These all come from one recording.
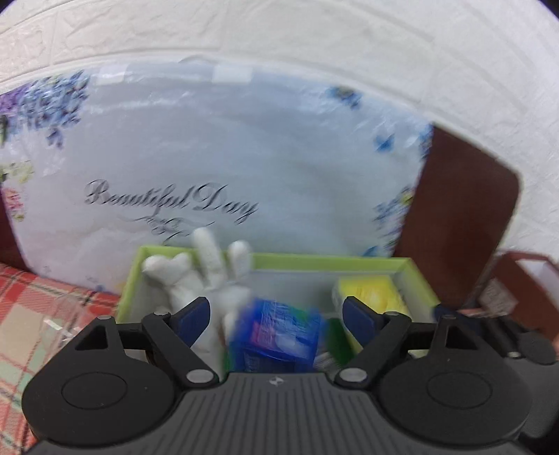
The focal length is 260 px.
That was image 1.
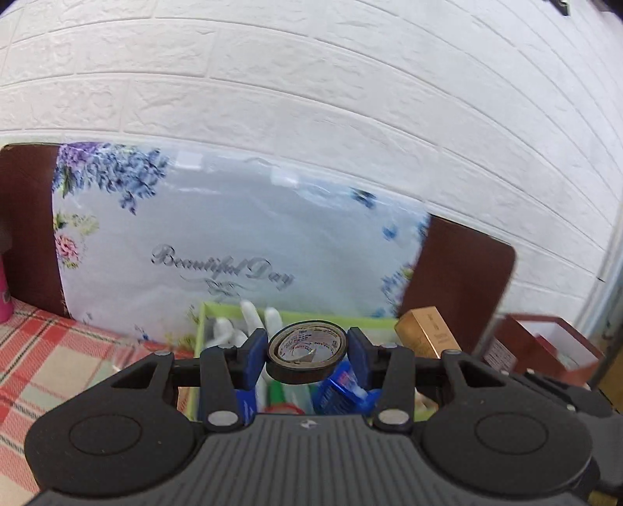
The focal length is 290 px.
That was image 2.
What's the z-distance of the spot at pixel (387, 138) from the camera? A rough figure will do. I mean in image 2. Around 32 cm.
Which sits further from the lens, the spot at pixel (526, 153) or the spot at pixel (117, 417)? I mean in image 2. The spot at pixel (526, 153) is further.
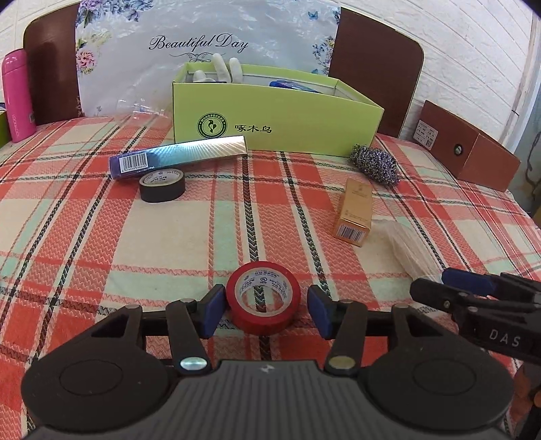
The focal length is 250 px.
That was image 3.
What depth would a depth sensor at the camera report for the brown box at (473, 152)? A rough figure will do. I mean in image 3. Somewhere near 35 cm.
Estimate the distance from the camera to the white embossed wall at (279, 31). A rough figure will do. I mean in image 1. Estimated at 17 cm.
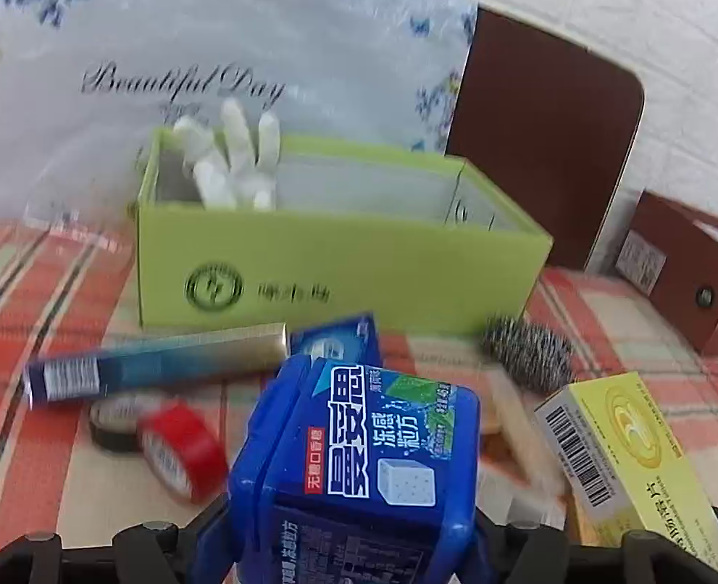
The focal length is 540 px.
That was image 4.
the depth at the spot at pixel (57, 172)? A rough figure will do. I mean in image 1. 19 cm.
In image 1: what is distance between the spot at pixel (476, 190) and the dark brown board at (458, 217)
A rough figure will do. Around 4 cm.
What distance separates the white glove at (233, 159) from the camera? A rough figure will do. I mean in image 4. 42 cm from the camera.
